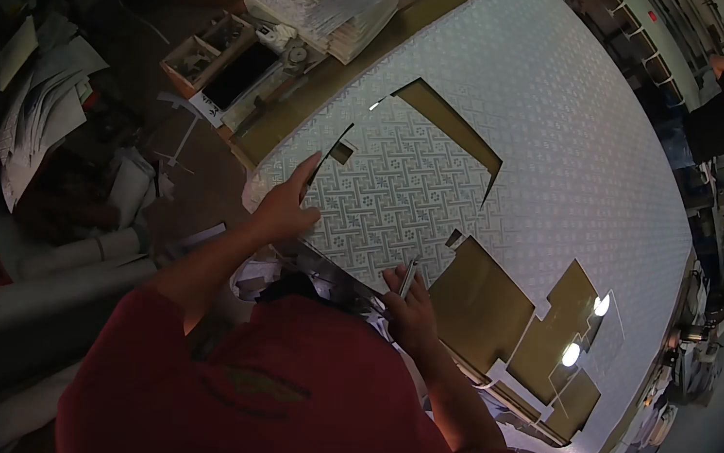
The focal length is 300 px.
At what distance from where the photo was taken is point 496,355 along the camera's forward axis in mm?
536

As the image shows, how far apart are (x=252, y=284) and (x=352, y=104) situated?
3.399 feet

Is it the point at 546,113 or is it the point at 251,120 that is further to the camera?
the point at 546,113

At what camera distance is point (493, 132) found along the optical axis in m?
0.56

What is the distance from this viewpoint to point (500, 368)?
535 millimetres

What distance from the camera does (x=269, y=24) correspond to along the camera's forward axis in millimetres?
504

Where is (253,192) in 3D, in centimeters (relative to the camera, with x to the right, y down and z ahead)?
(-19.3, -5.8, 50.2)

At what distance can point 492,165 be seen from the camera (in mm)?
559

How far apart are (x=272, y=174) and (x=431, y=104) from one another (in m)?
0.34

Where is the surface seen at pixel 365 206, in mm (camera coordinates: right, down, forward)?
(5, -33, 499)

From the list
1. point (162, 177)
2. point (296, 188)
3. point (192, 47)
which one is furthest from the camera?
point (162, 177)

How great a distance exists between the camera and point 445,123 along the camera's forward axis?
544 millimetres

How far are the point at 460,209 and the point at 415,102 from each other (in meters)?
0.22

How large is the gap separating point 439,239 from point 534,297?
0.28m

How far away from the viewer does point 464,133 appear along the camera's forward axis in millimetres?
550

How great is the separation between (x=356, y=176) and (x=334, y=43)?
26.0 cm

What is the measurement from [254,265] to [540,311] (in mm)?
1160

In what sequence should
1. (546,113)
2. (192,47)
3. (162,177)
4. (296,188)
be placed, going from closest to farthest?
(296,188), (192,47), (546,113), (162,177)

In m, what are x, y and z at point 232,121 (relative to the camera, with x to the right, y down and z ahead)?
(-0.244, -0.192, 0.494)

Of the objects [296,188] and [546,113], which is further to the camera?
[546,113]

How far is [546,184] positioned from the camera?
23.08 inches

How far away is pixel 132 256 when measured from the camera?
1.13 m

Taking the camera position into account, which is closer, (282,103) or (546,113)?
(282,103)
